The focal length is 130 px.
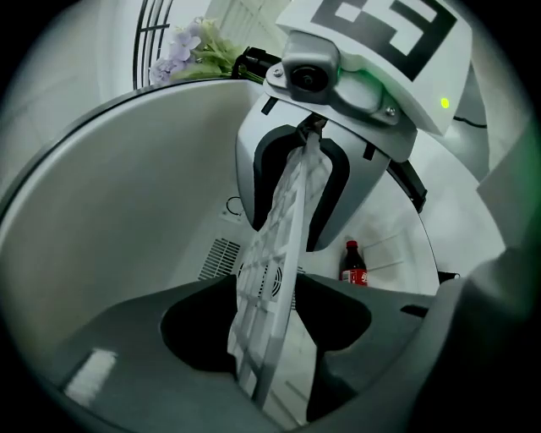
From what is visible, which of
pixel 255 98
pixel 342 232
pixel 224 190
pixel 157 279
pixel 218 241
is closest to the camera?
pixel 157 279

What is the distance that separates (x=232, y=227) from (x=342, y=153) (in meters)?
0.220

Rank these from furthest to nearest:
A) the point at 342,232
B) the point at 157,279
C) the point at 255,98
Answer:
the point at 342,232 → the point at 255,98 → the point at 157,279

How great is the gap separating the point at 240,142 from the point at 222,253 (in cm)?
18.9

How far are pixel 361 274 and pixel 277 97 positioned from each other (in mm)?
335

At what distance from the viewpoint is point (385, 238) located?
0.242m

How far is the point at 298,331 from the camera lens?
18.7cm

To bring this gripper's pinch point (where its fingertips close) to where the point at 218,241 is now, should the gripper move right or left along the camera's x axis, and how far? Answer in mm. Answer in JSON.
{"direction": "left", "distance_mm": 100}

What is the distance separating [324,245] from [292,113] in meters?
0.094

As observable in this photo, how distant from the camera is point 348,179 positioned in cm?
7.0

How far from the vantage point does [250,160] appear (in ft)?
0.278

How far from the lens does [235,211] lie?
26.0 centimetres

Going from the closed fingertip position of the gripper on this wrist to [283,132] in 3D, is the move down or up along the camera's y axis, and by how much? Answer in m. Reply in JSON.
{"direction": "up", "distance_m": 0.104}

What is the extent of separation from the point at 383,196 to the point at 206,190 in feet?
1.146

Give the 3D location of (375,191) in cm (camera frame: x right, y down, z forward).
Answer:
(22.5, -4.9, 22.0)

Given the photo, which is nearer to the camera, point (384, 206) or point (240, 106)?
point (240, 106)

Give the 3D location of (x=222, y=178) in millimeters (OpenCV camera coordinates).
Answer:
(-91, -72, 235)

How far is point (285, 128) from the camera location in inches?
2.73

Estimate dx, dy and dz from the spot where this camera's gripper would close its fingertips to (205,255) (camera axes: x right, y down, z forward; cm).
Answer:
(-11.6, 1.7, 8.9)

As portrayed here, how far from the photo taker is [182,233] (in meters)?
0.165

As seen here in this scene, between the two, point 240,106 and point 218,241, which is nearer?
point 240,106

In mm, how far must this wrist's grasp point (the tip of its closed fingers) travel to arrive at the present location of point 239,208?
185

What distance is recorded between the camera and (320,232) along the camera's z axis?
8.9 cm

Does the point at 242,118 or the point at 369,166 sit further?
the point at 242,118

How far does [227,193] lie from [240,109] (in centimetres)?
16.7

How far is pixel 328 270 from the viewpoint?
0.278 meters

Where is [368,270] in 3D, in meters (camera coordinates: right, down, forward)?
(0.244, 0.137, 0.253)
